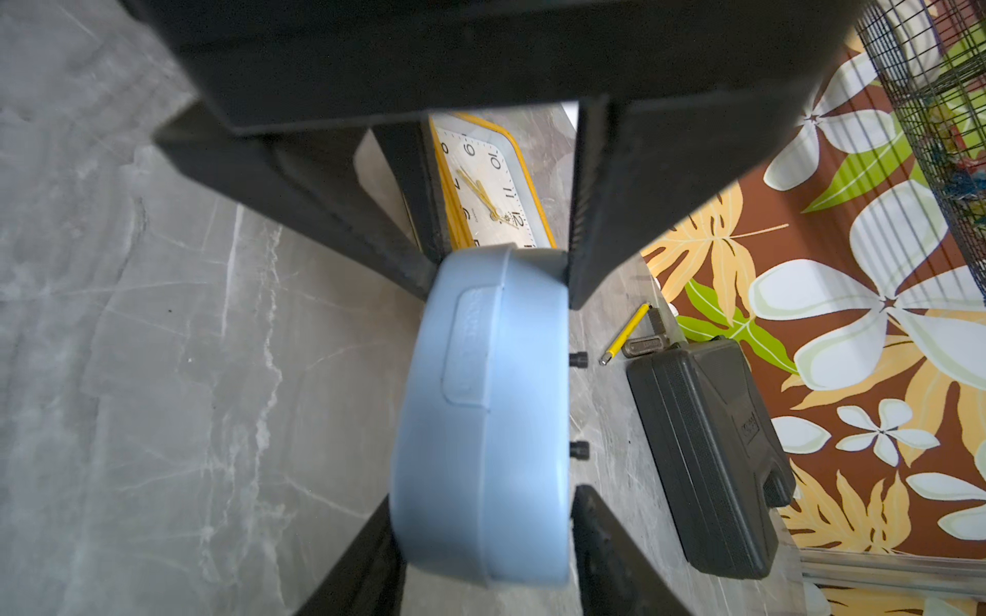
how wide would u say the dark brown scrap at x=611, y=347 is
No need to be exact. not in this picture
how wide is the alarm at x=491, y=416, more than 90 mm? no
